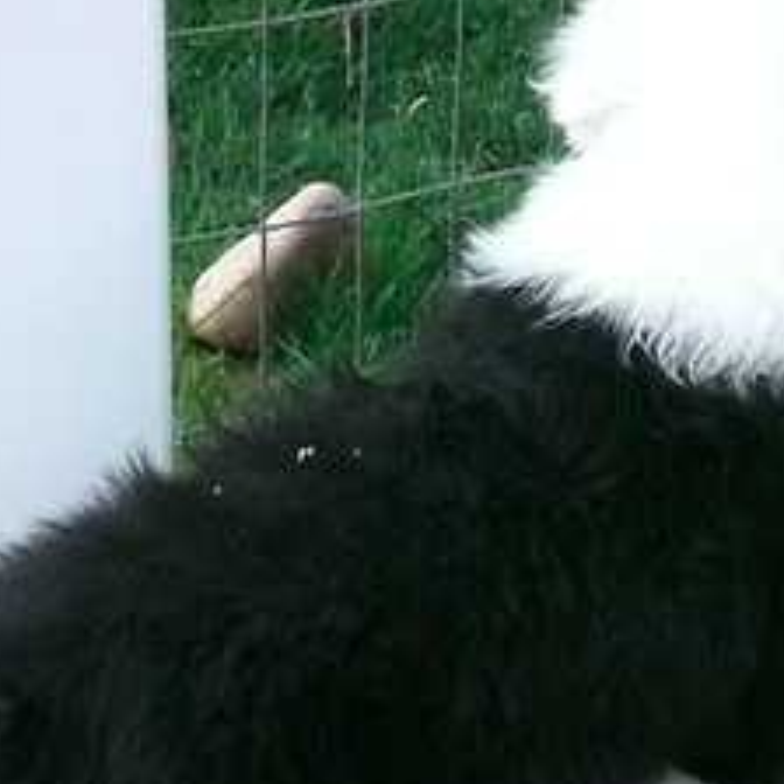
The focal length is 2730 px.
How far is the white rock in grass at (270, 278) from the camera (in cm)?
384.7
